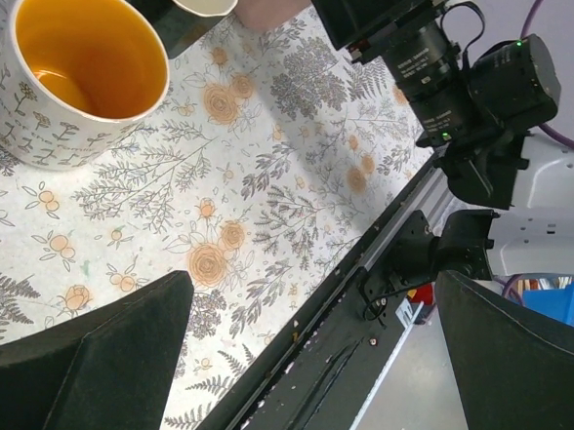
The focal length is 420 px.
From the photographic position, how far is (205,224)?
1.374ft

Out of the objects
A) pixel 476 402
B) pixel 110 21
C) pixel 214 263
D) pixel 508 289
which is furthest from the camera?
pixel 508 289

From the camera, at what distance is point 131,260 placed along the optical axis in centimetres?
36.7

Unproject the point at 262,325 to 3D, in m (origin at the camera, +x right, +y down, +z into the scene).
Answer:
(-0.025, 0.115, 0.438)

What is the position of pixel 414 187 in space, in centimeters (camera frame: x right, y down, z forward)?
(21.1, -4.5, 67.9)

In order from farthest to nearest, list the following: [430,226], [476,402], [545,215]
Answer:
[430,226] > [545,215] > [476,402]

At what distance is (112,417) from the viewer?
93mm

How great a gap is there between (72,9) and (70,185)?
134 millimetres

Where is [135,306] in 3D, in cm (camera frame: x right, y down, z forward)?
(-3.7, 2.3, 10.7)

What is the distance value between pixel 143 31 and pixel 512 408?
0.292 meters

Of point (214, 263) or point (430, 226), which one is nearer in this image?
point (214, 263)

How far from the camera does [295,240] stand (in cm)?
49.0

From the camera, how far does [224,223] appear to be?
0.432m

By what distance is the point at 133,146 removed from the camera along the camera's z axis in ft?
1.268

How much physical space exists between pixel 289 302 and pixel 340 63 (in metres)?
0.354

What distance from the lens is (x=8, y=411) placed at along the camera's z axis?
0.209ft

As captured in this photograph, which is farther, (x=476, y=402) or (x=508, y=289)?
(x=508, y=289)

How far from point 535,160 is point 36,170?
417 millimetres

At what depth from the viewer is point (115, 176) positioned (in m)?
0.372

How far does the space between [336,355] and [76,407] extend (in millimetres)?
445

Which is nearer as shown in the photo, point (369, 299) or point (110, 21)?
point (110, 21)

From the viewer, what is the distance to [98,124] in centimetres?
25.6

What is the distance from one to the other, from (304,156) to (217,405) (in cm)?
29.4
